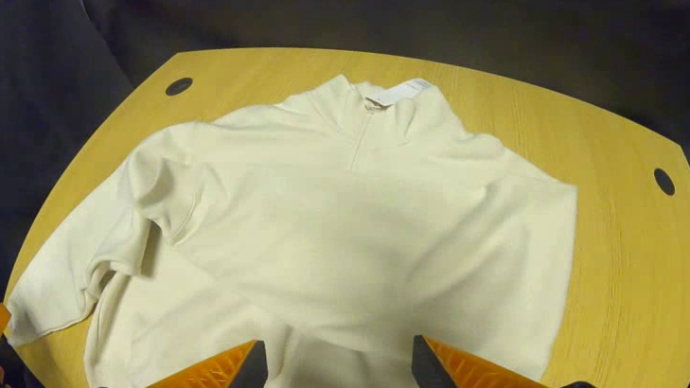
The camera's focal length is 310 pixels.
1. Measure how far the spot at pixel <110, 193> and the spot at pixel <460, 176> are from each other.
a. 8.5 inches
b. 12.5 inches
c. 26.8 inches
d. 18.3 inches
d
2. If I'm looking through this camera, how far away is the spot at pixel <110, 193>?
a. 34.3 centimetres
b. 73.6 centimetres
a
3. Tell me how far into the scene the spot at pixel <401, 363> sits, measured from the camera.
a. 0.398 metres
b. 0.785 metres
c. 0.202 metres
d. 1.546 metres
c
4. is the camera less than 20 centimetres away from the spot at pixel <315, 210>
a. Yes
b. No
b
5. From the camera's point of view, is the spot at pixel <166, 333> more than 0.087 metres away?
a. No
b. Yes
b
